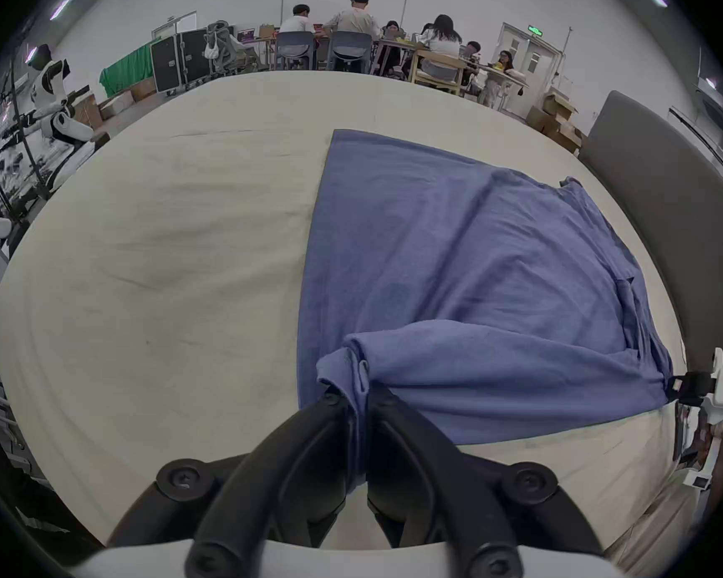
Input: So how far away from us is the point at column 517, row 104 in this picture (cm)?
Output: About 379.5 cm from the camera.
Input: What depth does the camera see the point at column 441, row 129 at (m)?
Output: About 0.444 m from the camera.
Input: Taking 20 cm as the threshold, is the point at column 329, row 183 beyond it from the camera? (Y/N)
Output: Y
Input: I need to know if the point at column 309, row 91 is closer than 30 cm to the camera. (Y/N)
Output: N
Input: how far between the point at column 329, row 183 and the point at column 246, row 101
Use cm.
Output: approx 50.9 cm
